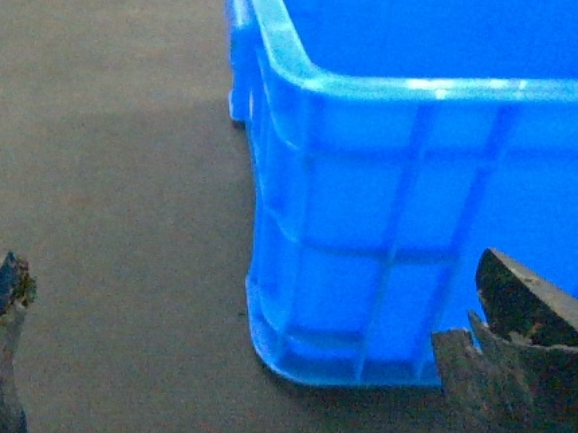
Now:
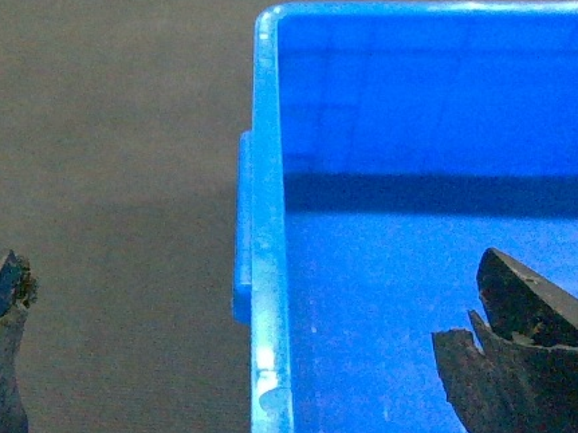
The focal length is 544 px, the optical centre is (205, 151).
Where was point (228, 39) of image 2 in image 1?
[195, 22]
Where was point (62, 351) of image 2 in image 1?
[52, 202]
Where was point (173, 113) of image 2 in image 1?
[149, 61]
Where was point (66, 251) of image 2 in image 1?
[53, 141]
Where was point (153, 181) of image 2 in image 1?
[133, 100]
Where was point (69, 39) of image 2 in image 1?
[47, 19]
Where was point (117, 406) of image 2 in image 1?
[108, 235]
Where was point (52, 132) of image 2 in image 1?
[35, 72]
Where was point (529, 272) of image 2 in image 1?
on the gripper
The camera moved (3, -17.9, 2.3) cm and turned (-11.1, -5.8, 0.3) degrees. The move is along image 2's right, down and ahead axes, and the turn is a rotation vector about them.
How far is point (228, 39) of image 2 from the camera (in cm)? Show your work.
Same point in image 1: (195, 22)
Lens distortion: small
Corrected for the turn = (195, 22) rotated by (11.1, 5.8, -0.3) degrees = (251, -97)
Disparity in y = -97 − 39 = -136 px
Pixels from centre = -97 − 151 = -248 px
Depth = (focal length × move down − pixels from centre × move ahead) ÷ disparity = (544 × (-17.9) − (-248) × 2.3) ÷ (-136) = (-9737.6 − (-570.4)) ÷ (-136) = -9167.2 ÷ (-136) = 67.4 cm
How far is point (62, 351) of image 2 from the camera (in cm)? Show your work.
Same point in image 1: (52, 202)
Lens distortion: small
Corrected for the turn = (52, 202) rotated by (11.1, 5.8, -0.3) degrees = (110, 97)
Disparity in y = 97 − 351 = -254 px
Pixels from centre = 97 − 151 = -54 px
Depth = (focal length × move down − pixels from centre × move ahead) ÷ disparity = (544 × (-17.9) − (-54) × 2.3) ÷ (-254) = (-9737.6 − (-124.2)) ÷ (-254) = -9613.4 ÷ (-254) = 37.8 cm
